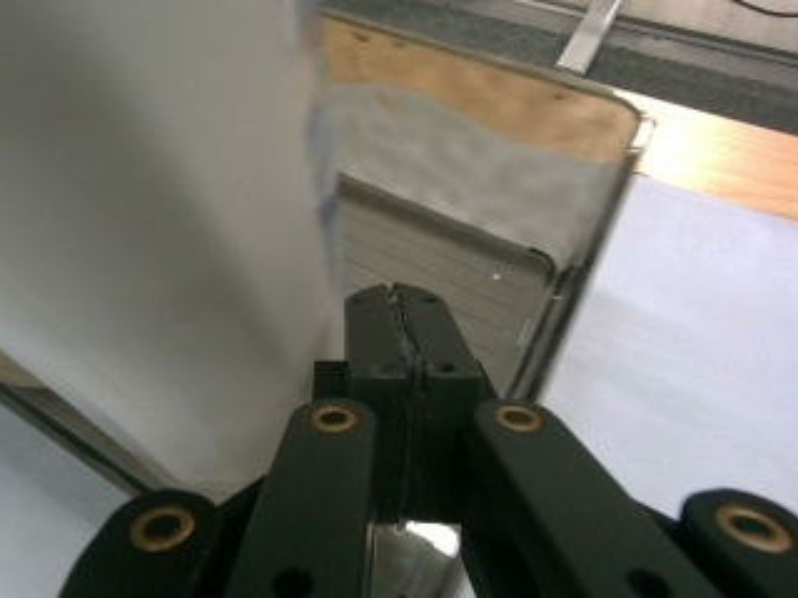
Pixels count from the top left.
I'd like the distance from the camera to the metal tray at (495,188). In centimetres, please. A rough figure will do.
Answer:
Looks like 20 centimeters.
